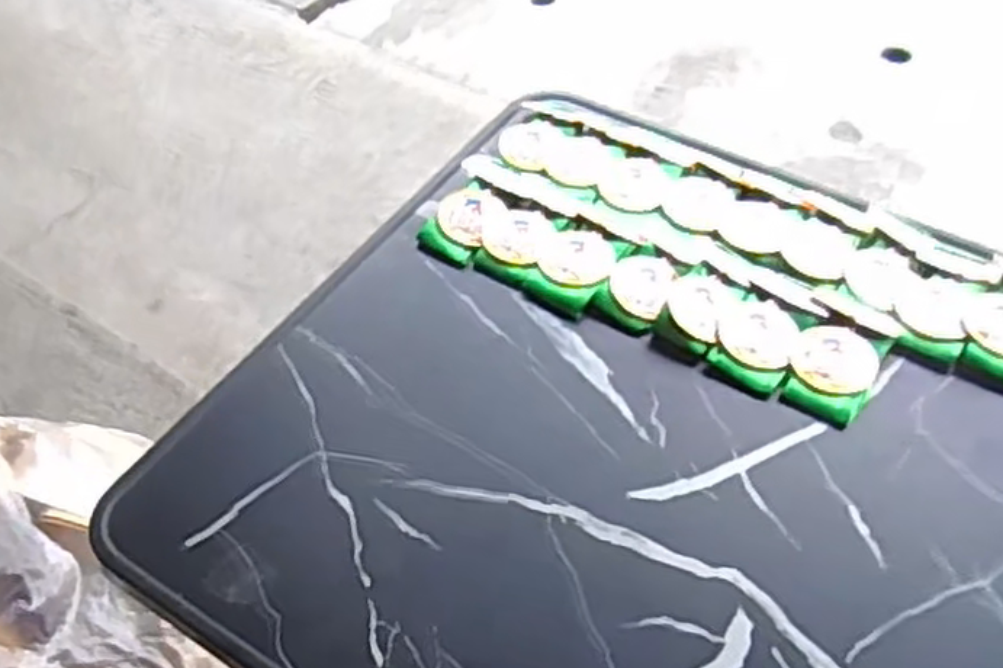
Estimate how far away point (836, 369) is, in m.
0.466
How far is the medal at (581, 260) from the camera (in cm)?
51.0
